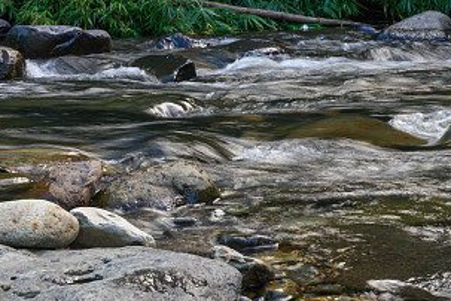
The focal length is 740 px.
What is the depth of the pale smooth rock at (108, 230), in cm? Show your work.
Endpoints: (74, 241), (155, 241)
Actual size ≈ 28.0 cm
Apparent size = 155 − 74 = 81 px
Depth = focal length × actual size / apparent size = 740 × 28.0 / 81 = 255.8 cm
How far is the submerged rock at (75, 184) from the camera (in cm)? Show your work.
Endpoints: (46, 178), (102, 178)
Actual size ≈ 25.2 cm
Apparent size = 102 − 46 = 56 px
Depth = focal length × actual size / apparent size = 740 × 25.2 / 56 = 333.0 cm
